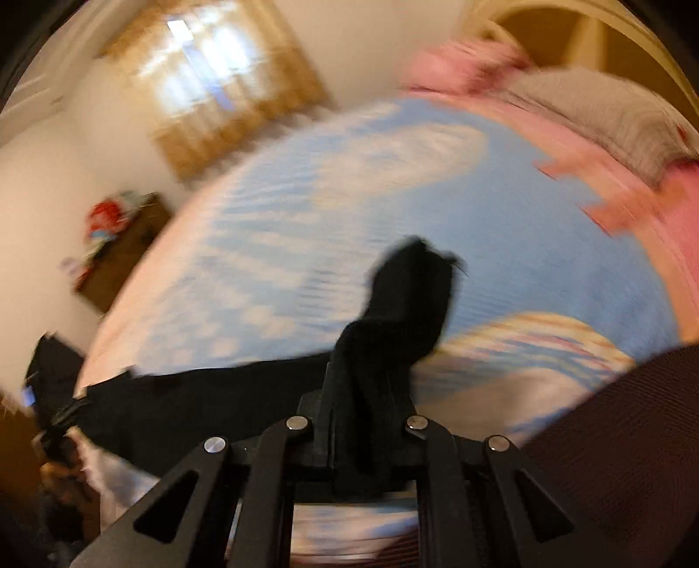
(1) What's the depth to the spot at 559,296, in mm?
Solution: About 180 millimetres from the camera.
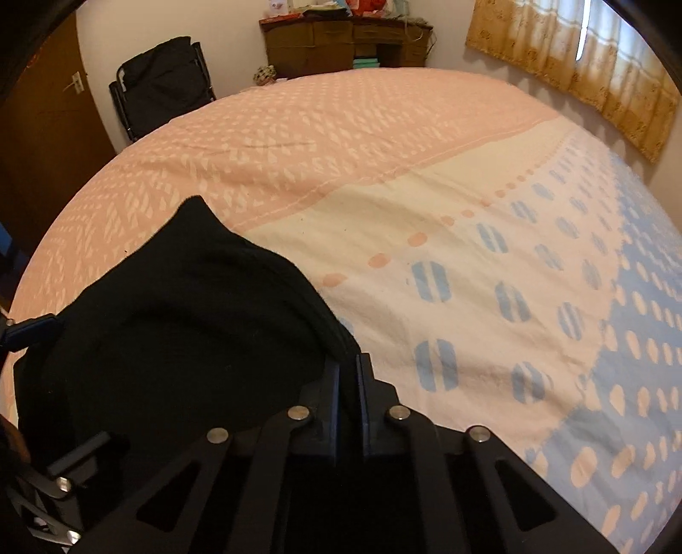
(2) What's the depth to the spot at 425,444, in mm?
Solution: About 61 millimetres from the camera.
